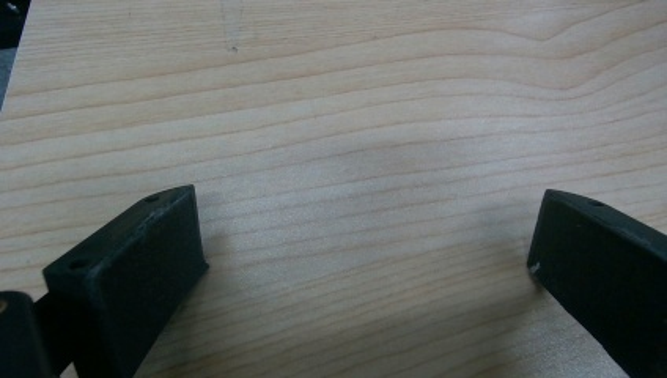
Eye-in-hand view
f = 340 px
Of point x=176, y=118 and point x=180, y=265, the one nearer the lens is point x=180, y=265.
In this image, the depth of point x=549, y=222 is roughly 3 inches.
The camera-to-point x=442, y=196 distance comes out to 4 inches.
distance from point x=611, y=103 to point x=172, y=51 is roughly 6 inches
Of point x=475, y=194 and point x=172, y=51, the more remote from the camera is point x=172, y=51.
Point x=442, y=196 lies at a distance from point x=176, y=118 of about 4 inches.
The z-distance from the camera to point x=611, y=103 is 5 inches.
